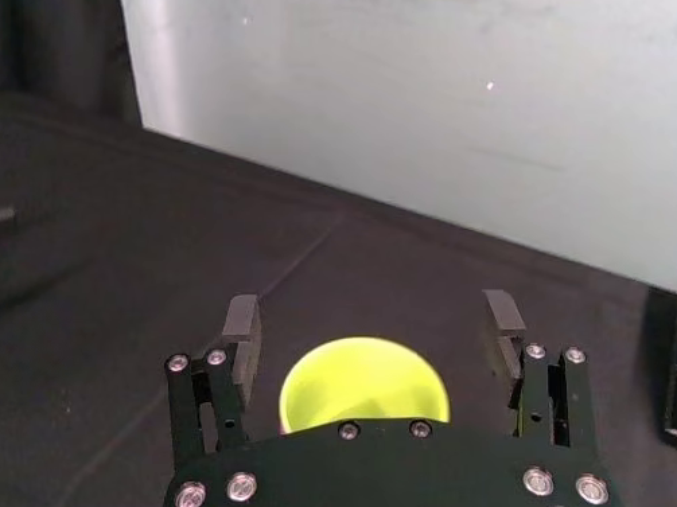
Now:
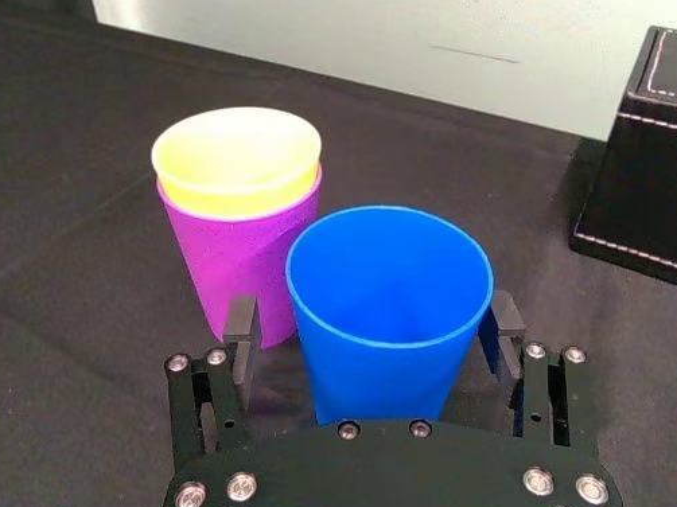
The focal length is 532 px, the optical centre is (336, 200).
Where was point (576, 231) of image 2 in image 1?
[671, 425]
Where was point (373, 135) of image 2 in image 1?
[441, 283]
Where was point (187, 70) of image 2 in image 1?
[245, 194]
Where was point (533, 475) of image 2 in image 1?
on the gripper
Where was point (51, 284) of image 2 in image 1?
[144, 484]
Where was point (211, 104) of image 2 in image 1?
[275, 240]
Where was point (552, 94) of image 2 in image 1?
[597, 201]
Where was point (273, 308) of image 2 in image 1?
out of view
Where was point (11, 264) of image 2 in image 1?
[100, 455]
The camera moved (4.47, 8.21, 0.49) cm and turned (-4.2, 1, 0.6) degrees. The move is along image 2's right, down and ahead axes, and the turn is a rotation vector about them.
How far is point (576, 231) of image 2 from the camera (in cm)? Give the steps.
In image 1: (671, 425)
Lens distortion: small
Corrected for the turn = (671, 425) rotated by (4.2, -1, -0.6) degrees = (651, 375)
Parallax in y = 375 - 231 = 144 px
Pixels from centre = 375 - 200 = 175 px
Depth = (focal length * move down - pixels from centre * move ahead) / parallax = (532 * 8.21 - 175 * 0.49) / 144 = (4367.72 - 85.75) / 144 = 4281.97 / 144 = 29.7 cm
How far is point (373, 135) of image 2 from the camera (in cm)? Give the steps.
In image 1: (441, 283)
Lens distortion: small
Corrected for the turn = (441, 283) rotated by (4.2, -1, -0.6) degrees = (431, 242)
Parallax in y = 242 - 135 = 107 px
Pixels from centre = 242 - 200 = 42 px
Depth = (focal length * move down - pixels from centre * move ahead) / parallax = (532 * 8.21 - 42 * 0.49) / 107 = (4367.72 - 20.58) / 107 = 4347.14 / 107 = 40.6 cm
